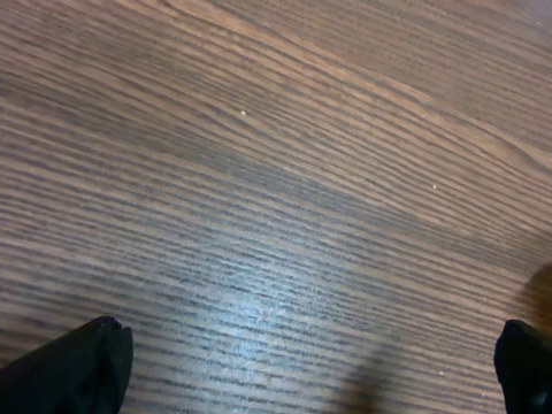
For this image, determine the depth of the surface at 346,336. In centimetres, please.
12.5 cm
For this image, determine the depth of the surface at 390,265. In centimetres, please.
14.0 cm
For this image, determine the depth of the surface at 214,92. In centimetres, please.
14.7 cm
